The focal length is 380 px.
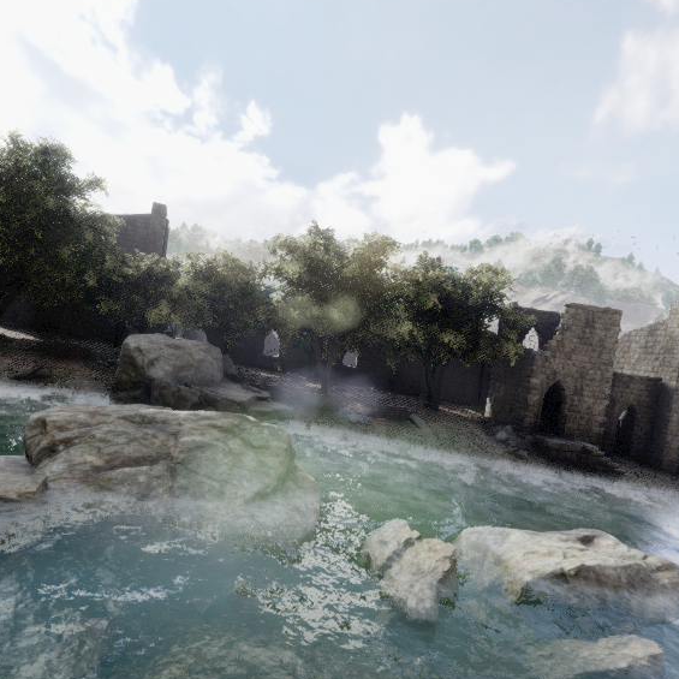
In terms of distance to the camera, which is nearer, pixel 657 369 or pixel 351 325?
pixel 351 325

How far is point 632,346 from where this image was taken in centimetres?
3409

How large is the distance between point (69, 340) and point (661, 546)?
3832 cm

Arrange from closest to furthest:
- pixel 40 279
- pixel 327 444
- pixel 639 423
pixel 327 444 → pixel 40 279 → pixel 639 423

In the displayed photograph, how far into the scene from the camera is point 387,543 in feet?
34.6

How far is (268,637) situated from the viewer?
780 cm

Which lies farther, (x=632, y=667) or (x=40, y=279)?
(x=40, y=279)

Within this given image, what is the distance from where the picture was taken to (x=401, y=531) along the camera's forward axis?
36.4 feet

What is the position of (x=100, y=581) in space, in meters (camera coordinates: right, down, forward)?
(-5.49, 5.55, 8.44)

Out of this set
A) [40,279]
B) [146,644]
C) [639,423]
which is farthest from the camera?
[639,423]

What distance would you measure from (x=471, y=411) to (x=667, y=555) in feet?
61.5

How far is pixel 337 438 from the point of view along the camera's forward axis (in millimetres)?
21812

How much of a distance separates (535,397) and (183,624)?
89.4 ft

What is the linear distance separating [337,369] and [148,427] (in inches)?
951

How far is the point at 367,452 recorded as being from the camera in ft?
68.9

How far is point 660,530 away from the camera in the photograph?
64.0 feet

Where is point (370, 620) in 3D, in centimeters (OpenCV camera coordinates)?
(73, 672, 903)

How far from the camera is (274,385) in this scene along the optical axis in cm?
2754

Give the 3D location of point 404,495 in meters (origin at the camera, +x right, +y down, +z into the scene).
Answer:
(2.90, 7.07, 17.28)

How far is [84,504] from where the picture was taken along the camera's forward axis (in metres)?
9.21

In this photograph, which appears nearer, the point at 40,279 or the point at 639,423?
the point at 40,279

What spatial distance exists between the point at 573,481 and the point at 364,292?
17286 mm

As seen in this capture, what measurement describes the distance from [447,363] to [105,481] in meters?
25.4
